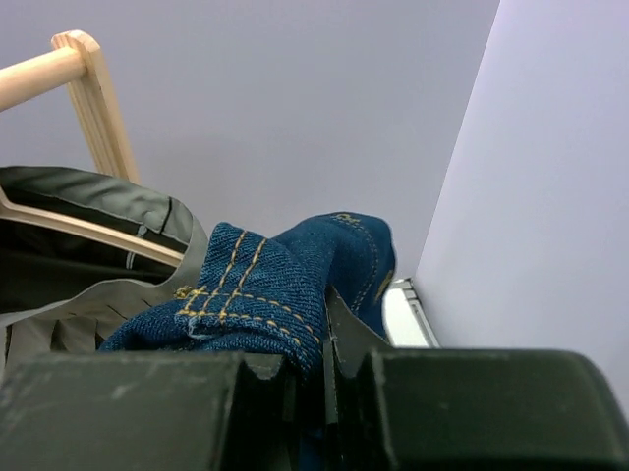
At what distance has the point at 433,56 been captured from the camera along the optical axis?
0.574 metres

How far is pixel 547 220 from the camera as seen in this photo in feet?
1.641

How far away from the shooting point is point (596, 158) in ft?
1.373

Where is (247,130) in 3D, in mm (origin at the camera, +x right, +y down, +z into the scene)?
(-101, -160, 597)

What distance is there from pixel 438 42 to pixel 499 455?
634mm

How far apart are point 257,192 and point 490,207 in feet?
1.264

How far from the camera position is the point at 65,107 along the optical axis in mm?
529

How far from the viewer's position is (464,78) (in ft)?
1.992

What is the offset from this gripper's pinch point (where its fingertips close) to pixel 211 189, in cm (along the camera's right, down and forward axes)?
(-16.8, -9.4, 50.7)

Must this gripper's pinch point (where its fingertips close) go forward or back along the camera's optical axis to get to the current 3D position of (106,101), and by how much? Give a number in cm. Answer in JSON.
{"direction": "forward", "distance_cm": 25.1}

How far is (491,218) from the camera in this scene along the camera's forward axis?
0.614 meters

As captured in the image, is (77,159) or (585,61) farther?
(77,159)

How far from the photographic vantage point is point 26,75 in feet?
1.081

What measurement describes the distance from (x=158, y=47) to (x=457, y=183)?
1.724 ft

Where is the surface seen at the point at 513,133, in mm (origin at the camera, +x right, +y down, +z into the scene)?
(282, -141, 538)

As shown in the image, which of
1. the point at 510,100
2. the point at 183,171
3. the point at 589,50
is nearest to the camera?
the point at 589,50

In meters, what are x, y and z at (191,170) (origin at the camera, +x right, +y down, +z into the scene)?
(-0.196, -0.104, 0.625)

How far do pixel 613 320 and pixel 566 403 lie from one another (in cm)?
51.9

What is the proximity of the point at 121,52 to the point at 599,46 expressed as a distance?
0.557 m

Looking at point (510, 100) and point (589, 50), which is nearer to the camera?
point (589, 50)

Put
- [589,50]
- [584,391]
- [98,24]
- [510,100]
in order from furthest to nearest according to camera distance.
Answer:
[510,100] → [98,24] → [589,50] → [584,391]

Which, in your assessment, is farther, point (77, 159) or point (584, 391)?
point (77, 159)

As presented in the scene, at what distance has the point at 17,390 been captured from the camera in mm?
32

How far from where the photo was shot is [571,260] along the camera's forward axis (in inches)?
18.59

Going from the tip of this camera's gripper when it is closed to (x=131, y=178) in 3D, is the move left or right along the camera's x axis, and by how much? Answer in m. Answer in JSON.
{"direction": "left", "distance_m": 0.215}

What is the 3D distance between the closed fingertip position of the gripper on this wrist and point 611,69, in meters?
0.436
